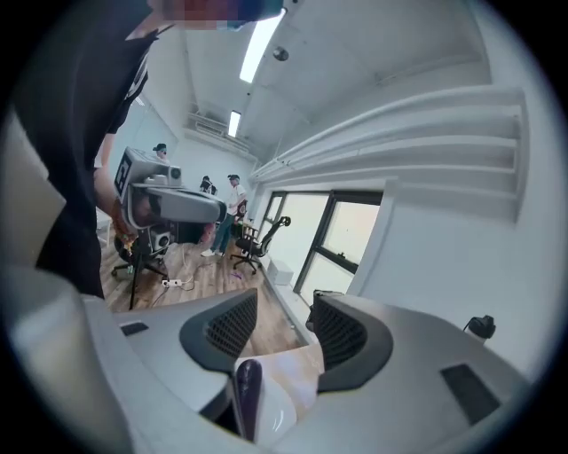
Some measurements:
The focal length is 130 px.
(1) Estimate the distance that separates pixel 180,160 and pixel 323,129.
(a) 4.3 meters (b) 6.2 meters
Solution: a
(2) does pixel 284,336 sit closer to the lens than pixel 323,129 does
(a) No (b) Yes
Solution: b
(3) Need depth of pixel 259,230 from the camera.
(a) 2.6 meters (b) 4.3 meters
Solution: b
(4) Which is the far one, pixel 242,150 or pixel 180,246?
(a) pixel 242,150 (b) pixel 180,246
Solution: a
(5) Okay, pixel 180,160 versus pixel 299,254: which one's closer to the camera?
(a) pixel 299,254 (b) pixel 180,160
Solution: a
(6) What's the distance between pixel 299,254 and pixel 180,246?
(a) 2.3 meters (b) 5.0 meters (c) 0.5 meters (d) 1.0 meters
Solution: a
